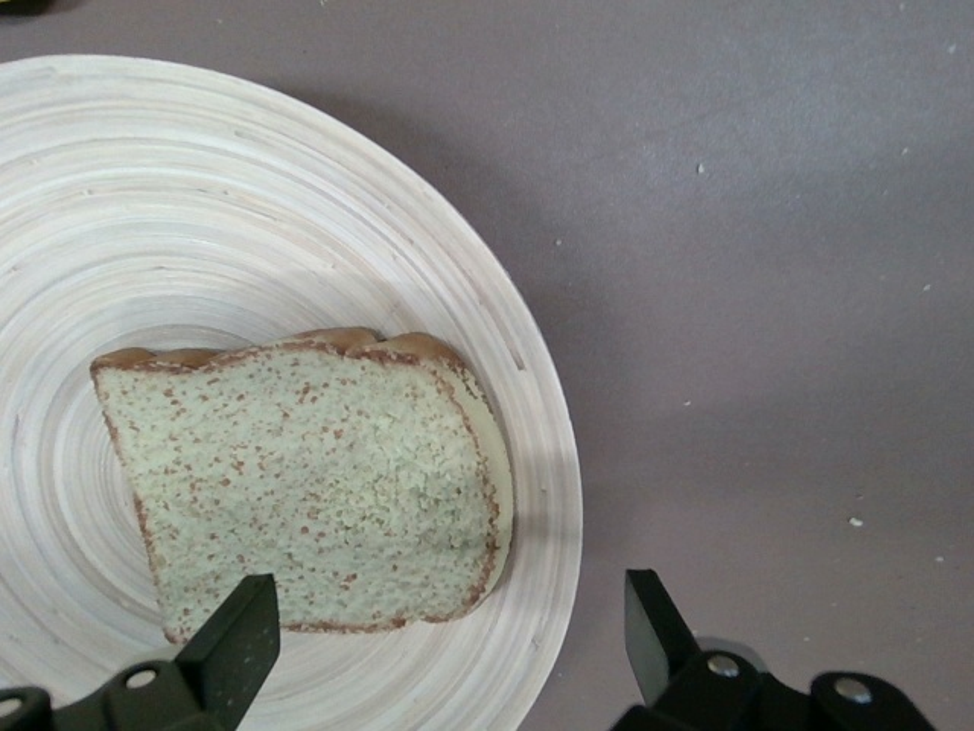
- Quick one: lateral offset from the jaws to the plate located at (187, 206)?
- 9.2 cm to the left
- Quick one: lateral offset from the jaws to the bread?
- 4.4 cm to the left
- would 3 cm of forward travel leave the gripper short of the plate
Yes or no?
- Yes
